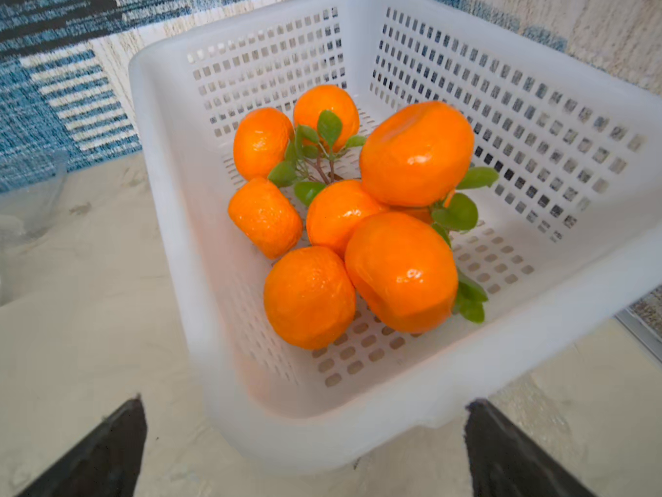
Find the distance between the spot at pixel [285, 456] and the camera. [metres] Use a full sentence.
The spot at pixel [285, 456] lies at roughly 0.102 m from the camera.

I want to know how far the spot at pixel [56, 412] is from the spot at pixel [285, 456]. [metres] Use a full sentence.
Measured in 3D, the distance from the spot at pixel [56, 412] to the spot at pixel [285, 456] is 0.212 m.

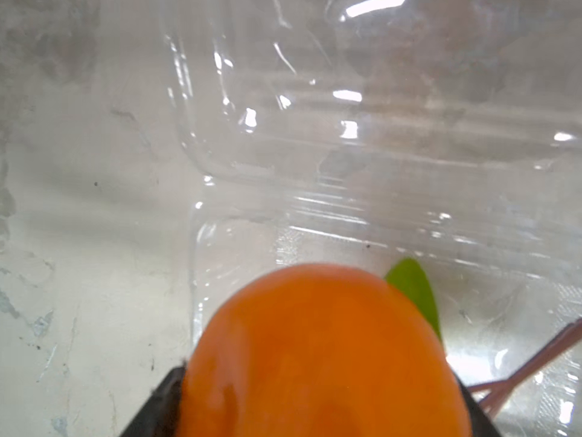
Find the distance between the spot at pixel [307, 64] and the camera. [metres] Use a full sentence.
The spot at pixel [307, 64] lies at roughly 0.192 m from the camera.

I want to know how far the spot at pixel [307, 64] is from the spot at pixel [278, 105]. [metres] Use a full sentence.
Measured in 3D, the distance from the spot at pixel [307, 64] to the spot at pixel [278, 105] is 0.025 m.

